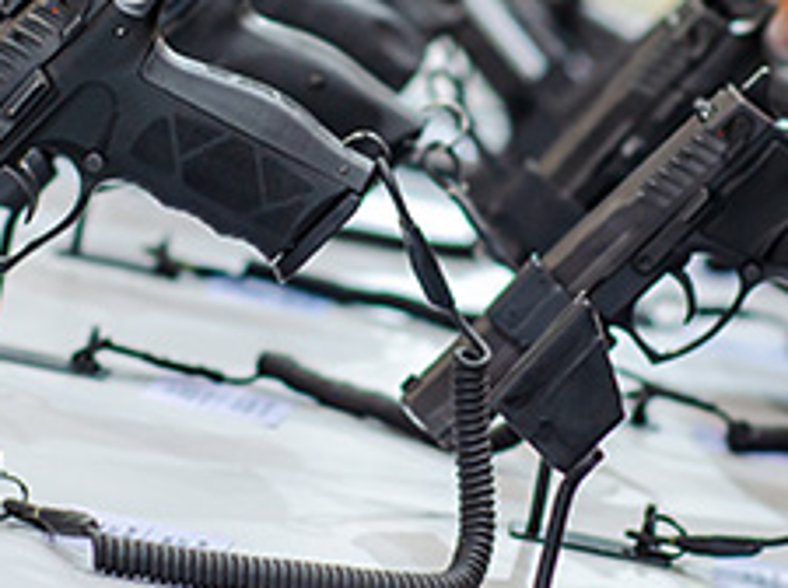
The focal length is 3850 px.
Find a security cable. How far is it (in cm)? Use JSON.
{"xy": [292, 568], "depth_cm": 133.9}
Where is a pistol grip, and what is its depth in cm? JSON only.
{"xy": [236, 159], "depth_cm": 144.4}
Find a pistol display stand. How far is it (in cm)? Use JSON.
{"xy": [548, 579], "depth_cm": 133.0}
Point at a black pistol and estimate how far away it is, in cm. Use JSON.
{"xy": [5, 145], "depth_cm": 139.5}
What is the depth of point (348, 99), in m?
1.656
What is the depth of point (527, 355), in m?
1.379
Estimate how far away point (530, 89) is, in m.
2.045
